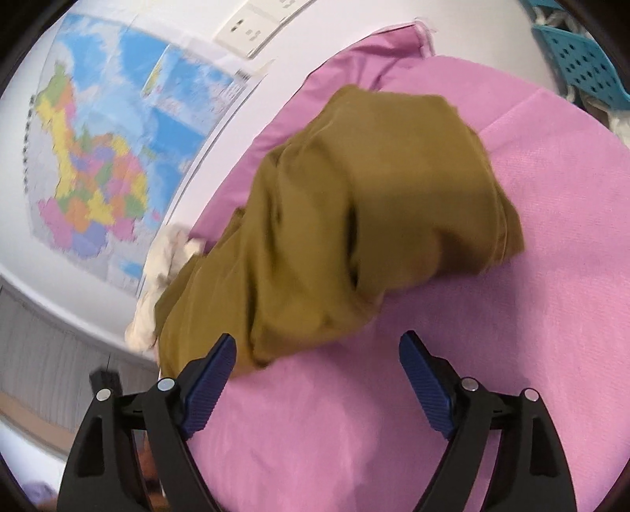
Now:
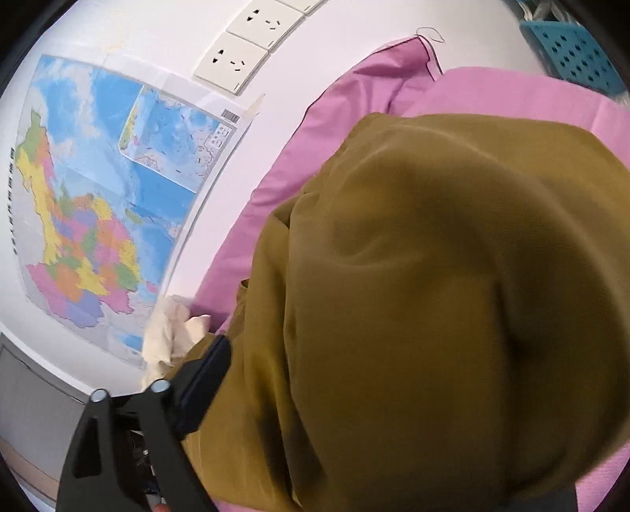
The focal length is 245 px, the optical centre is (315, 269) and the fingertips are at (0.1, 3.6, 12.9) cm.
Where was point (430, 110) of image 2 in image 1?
[399, 88]
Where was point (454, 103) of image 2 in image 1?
[424, 83]
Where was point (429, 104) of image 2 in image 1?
[405, 82]
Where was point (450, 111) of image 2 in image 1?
[413, 91]
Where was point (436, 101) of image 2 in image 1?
[411, 80]
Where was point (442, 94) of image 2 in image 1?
[418, 75]
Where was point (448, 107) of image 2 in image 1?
[417, 86]
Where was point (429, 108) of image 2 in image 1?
[400, 87]
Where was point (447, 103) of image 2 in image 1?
[418, 83]
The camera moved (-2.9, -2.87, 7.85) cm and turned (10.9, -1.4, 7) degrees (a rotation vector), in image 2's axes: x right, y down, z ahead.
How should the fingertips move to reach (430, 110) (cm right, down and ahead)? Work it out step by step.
In image 1: (399, 88)
Lens distortion: too large to triangulate
Depth: about 18.3 cm
Right of the camera: about 11.3 cm
Down from the camera: about -15.6 cm
From the fingertips = (right, down, depth) - fingertips = (11.3, -15.6, 18.3) - (0.1, 3.6, 12.9) = (11.2, -19.2, 5.4) cm
Between the fingers? no
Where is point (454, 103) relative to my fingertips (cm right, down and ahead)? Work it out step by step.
In image 1: (424, 83)
Lens distortion: too large to triangulate
Depth: about 15.6 cm
Right of the camera: about 12.6 cm
Down from the camera: about -15.0 cm
From the fingertips = (right, down, depth) - fingertips = (12.6, -15.0, 15.6) - (0.1, 3.6, 12.9) = (12.5, -18.6, 2.7) cm
Between the fingers? no
